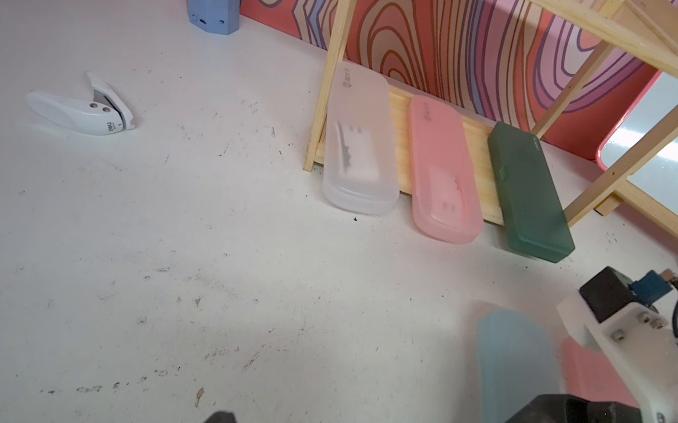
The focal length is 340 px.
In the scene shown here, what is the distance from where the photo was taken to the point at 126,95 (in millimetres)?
369

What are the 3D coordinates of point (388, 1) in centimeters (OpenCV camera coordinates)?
(7.6, -28.4, 51.4)

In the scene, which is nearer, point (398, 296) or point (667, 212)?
point (398, 296)

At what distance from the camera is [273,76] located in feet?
1.508

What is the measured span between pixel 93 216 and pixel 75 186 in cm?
3.2

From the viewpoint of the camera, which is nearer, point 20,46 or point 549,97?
point 20,46

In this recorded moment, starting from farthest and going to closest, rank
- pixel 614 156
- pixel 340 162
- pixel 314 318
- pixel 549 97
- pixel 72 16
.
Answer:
1. pixel 549 97
2. pixel 614 156
3. pixel 72 16
4. pixel 340 162
5. pixel 314 318

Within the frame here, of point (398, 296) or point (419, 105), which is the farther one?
point (419, 105)

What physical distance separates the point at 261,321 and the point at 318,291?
51mm

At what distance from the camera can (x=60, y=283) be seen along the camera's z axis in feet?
0.811

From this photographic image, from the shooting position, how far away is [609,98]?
1.762 ft

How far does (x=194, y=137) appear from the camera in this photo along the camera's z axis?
1.177ft

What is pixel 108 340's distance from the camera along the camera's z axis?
0.232m

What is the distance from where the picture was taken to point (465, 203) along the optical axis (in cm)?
34.5

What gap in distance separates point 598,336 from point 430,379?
126mm

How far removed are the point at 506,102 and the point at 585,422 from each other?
530mm

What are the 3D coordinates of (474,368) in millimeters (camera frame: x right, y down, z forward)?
(120, 129, 275)

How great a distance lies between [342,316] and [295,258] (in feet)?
0.209

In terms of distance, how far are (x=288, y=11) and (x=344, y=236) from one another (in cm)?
37.6

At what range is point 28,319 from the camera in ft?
0.755

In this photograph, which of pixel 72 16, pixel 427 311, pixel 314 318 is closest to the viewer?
pixel 314 318

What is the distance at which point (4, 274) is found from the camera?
0.244m

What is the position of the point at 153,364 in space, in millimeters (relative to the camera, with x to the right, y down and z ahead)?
(-117, 93, 228)
